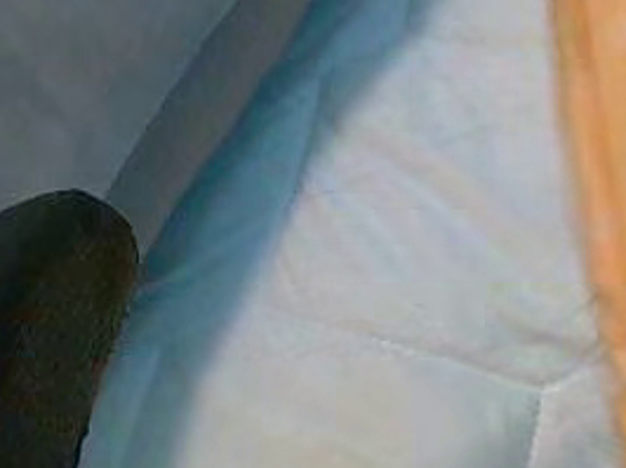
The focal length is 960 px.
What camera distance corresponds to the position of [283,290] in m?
0.302

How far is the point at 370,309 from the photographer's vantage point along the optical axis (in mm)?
296

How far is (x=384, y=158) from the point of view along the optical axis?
311mm

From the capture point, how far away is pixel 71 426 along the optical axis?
0.089 meters

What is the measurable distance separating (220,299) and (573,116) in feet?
0.410

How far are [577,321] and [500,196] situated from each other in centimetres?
4.5

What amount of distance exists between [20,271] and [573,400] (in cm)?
23.4

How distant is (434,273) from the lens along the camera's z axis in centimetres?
29.6

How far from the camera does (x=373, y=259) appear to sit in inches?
11.83

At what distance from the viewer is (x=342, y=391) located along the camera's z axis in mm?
289

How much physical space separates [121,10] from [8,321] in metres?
0.167

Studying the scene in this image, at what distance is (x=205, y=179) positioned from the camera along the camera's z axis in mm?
323

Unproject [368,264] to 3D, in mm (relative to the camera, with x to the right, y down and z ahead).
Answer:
(18, 10, 300)

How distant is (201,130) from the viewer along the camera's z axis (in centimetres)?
27.3

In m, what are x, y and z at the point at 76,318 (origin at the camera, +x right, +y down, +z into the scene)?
(-0.021, 0.008, 0.089)

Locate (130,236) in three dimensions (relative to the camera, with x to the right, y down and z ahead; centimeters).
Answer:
(-2.0, 0.0, 10.8)

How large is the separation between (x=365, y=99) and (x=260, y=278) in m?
0.070
